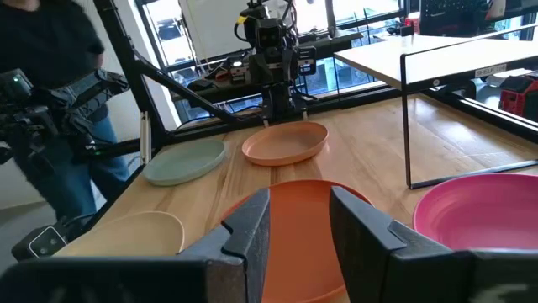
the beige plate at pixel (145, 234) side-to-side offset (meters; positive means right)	-0.209
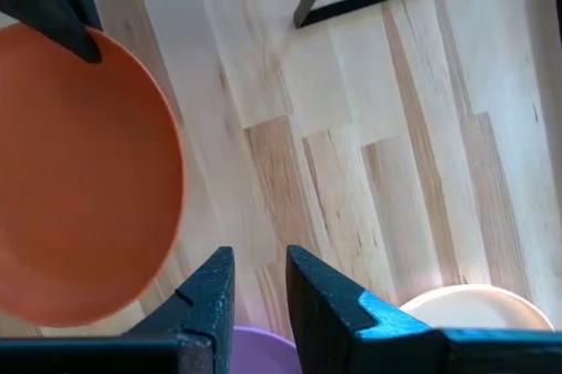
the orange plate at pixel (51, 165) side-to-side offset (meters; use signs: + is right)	-0.137
